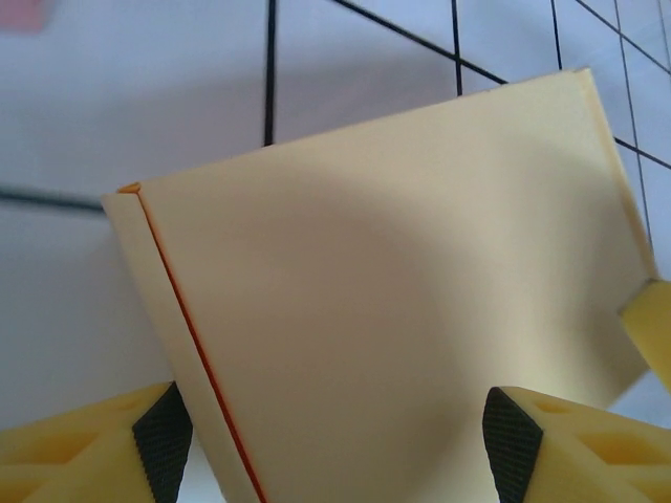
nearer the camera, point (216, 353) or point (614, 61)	Point (216, 353)
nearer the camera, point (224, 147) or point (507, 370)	Point (507, 370)
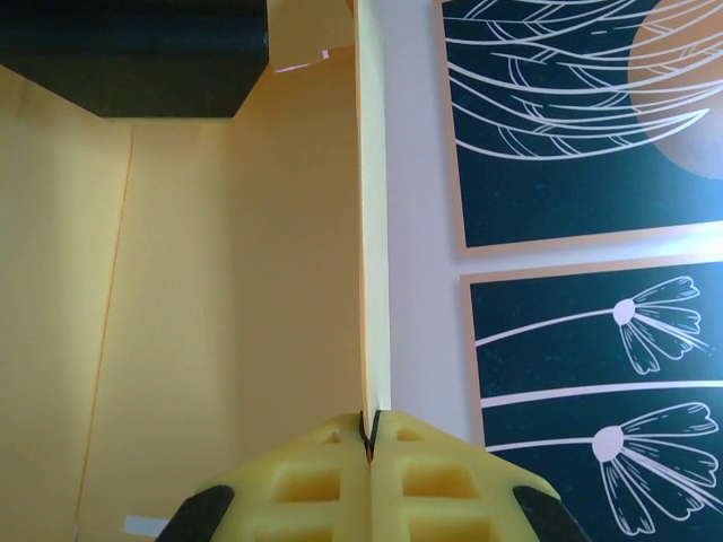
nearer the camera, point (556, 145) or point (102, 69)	Point (102, 69)
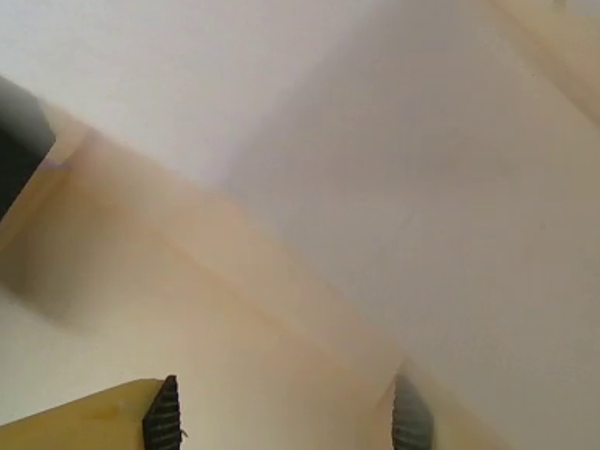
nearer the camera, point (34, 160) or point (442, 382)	Point (442, 382)
